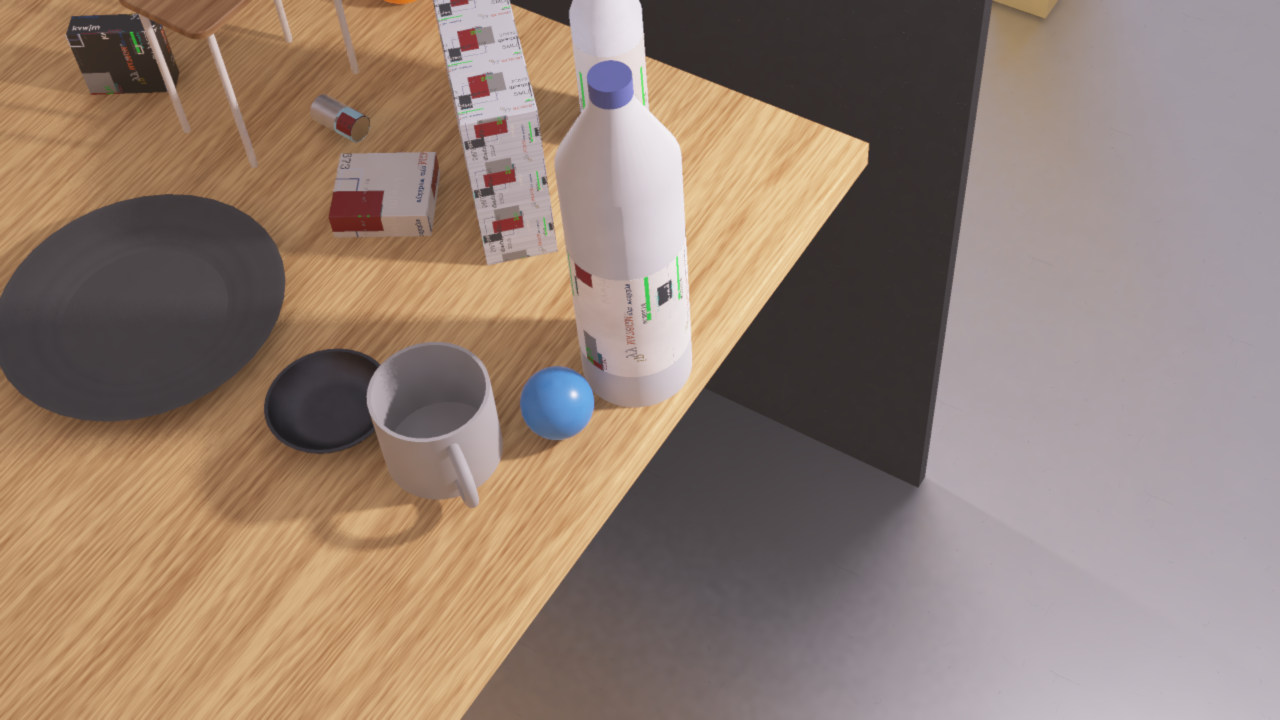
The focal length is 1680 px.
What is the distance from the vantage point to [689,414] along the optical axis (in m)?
2.344

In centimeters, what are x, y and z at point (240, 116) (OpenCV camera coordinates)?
(-34.5, -21.1, 145.5)

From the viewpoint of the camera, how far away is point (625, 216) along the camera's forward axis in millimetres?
1143

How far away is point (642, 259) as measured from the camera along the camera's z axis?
3.878 ft

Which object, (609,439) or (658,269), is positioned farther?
(609,439)

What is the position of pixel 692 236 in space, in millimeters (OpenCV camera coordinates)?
(44, -105, 1424)

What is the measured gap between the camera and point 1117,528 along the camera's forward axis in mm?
2195

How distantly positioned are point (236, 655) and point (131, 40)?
61.2 cm

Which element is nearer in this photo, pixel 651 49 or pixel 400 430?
pixel 400 430

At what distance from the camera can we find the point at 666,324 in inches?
49.29

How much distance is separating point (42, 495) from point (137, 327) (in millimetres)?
167

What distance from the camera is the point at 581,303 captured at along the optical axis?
1245 mm

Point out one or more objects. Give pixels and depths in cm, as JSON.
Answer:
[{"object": "mug", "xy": [432, 408], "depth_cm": 132.6}, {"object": "box", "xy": [497, 127], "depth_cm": 129.6}]

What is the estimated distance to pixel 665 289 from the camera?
1221 millimetres

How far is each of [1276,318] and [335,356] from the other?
5.084ft

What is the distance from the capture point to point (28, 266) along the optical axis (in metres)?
1.423

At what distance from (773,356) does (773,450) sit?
6.06 inches

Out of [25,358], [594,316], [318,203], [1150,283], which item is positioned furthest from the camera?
[1150,283]
